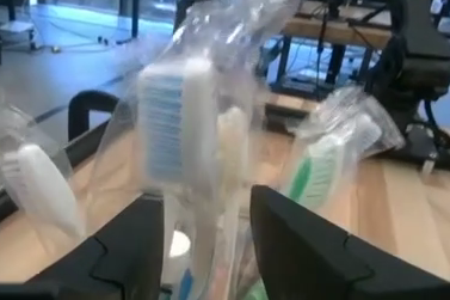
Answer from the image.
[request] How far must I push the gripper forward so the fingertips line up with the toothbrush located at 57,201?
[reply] 0.017 metres
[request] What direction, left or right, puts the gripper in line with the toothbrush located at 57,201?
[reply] Left
